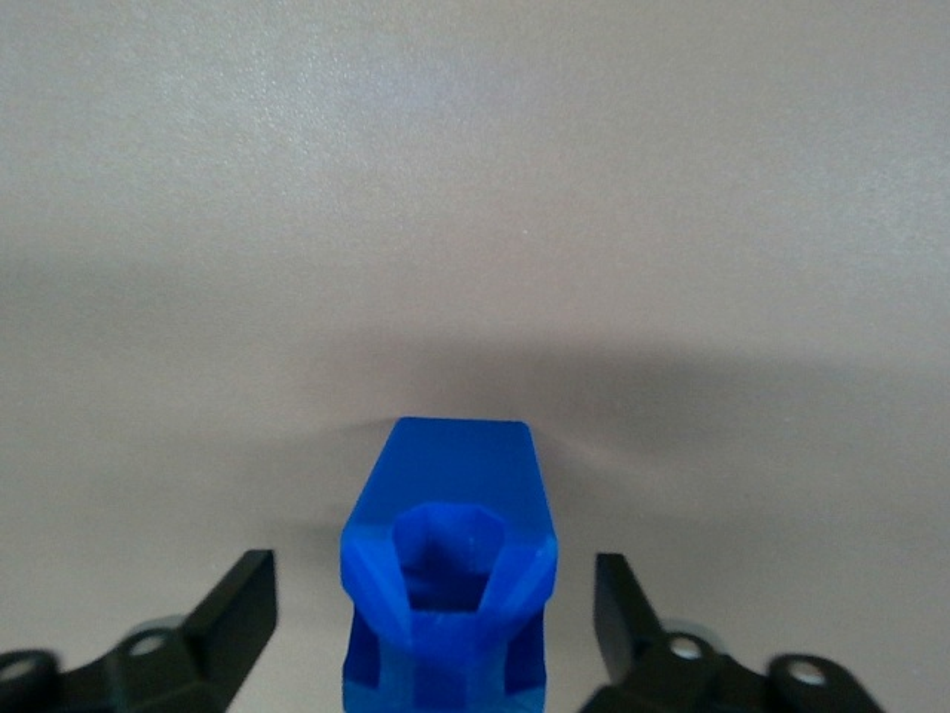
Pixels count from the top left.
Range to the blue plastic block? 13 cm
